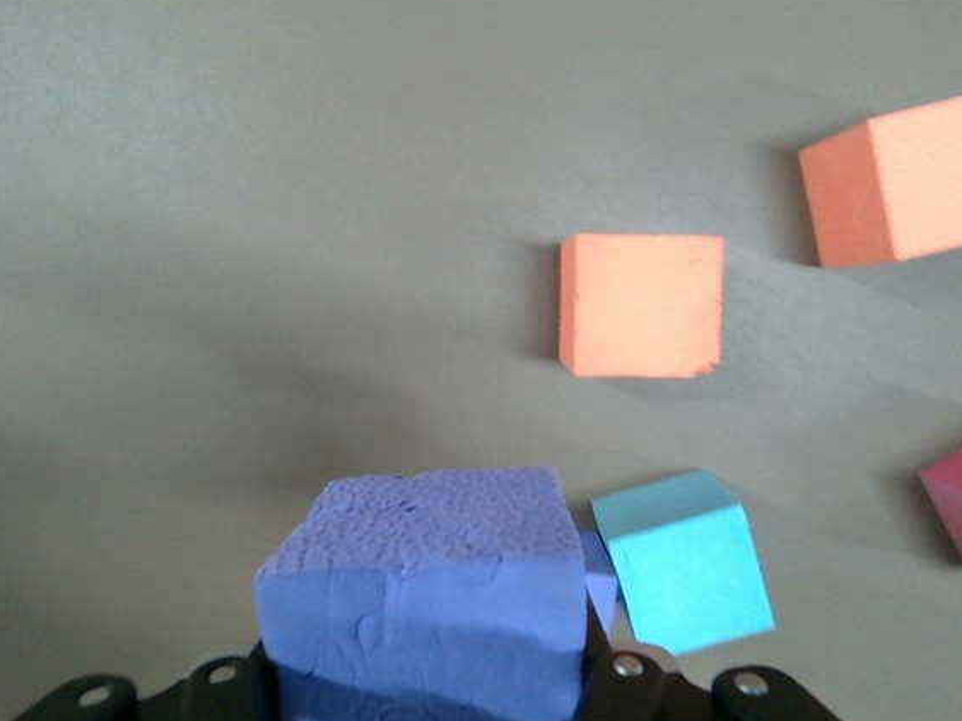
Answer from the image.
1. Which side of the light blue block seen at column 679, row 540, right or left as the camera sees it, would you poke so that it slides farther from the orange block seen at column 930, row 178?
right
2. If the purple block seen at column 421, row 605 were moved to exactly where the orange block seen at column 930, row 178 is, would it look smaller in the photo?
yes
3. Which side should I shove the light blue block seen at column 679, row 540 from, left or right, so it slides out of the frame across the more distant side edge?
right
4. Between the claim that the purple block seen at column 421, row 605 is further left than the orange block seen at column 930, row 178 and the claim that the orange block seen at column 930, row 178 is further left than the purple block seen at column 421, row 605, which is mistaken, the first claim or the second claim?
the second claim
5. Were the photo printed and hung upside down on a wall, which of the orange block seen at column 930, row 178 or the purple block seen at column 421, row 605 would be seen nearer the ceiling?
the purple block
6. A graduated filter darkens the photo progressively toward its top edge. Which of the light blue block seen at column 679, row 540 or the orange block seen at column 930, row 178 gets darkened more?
the orange block
